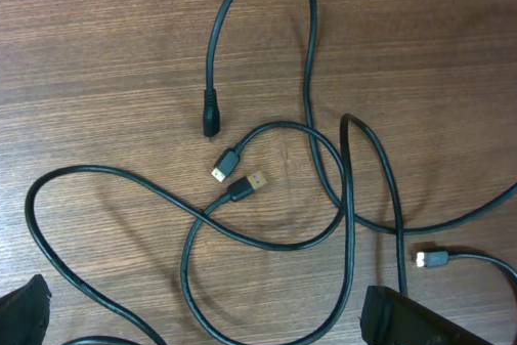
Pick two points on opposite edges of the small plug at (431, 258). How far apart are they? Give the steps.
Real size ≈ 2.6 cm
Opposite edges: (417, 260), (449, 257)
Apparent size = √((449 - 417)² + (260 - 257)²) = 32 px
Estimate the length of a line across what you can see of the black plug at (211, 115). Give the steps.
Real size ≈ 3.8 cm
Opposite edges: (211, 90), (211, 136)
Apparent size = 136 - 90 = 46 px
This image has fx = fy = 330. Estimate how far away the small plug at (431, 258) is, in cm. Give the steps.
Depth = focal length · real size / apparent size = 330 · 2.6 / 32 = 26.8 cm
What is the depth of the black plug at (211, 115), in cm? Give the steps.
Depth = focal length · real size / apparent size = 330 · 3.8 / 46 = 27.3 cm
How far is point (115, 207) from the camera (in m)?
0.271
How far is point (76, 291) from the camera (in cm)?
26.0
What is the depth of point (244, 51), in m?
0.297
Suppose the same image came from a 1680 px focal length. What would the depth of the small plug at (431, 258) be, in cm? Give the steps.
Depth = focal length · real size / apparent size = 1680 · 2.6 / 32 = 136.5 cm
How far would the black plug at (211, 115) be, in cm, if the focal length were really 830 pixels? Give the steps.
Depth = focal length · real size / apparent size = 830 · 3.8 / 46 = 68.6 cm
